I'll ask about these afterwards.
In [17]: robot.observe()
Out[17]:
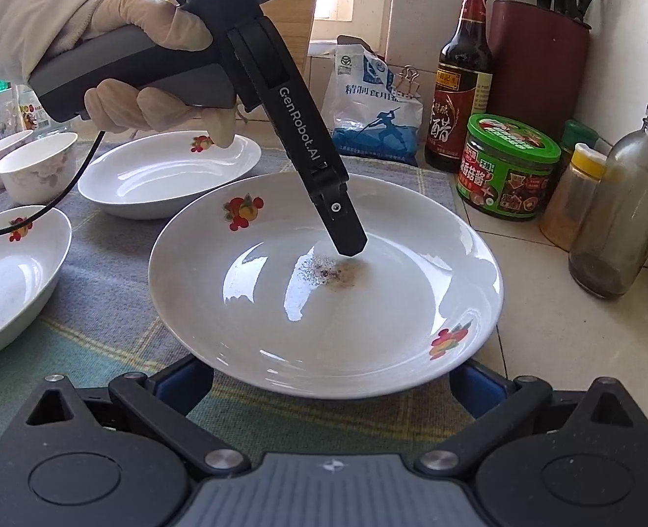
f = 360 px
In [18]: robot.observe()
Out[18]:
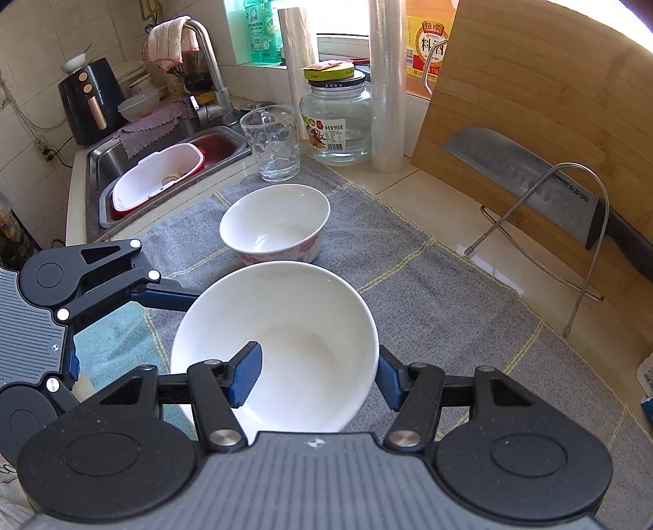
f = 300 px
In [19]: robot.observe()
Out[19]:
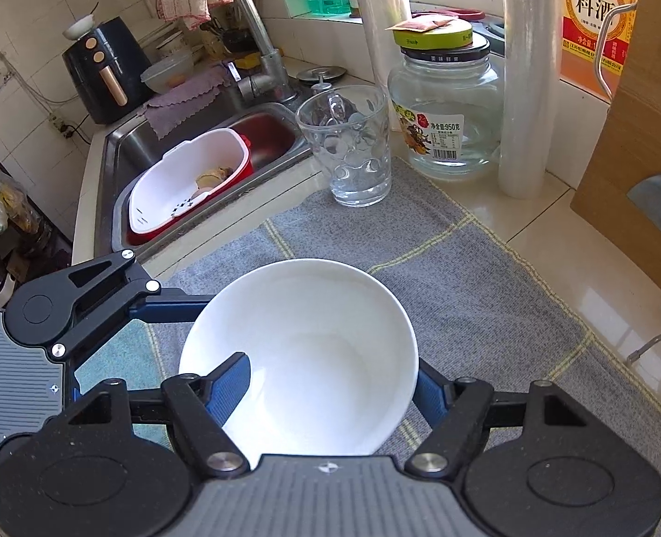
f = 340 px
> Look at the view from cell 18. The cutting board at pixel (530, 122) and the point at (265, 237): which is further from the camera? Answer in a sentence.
In terms of distance to the camera, between the cutting board at pixel (530, 122) and the point at (265, 237) the larger belongs to the point at (265, 237).
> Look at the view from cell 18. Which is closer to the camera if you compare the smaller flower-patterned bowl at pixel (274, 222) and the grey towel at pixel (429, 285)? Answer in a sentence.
Measured from the camera, the closer of the smaller flower-patterned bowl at pixel (274, 222) and the grey towel at pixel (429, 285) is the grey towel.
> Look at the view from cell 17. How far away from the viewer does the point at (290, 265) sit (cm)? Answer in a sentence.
The camera sees the point at (290, 265) at a depth of 19.6 cm.
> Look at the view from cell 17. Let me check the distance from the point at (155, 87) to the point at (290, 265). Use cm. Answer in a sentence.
The distance separating the point at (155, 87) and the point at (290, 265) is roughly 12.7 cm.
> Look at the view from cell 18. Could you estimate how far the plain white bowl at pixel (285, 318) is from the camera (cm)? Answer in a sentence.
Seen from the camera, the plain white bowl at pixel (285, 318) lies at a depth of 17.2 cm.
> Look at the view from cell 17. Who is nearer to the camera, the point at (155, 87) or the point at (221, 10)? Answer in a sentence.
Looking at the point at (155, 87) and the point at (221, 10), what sits nearer the lens is the point at (221, 10).
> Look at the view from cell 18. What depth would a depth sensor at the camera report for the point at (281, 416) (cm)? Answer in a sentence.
The distance between the lens and the point at (281, 416) is 14.7 cm.
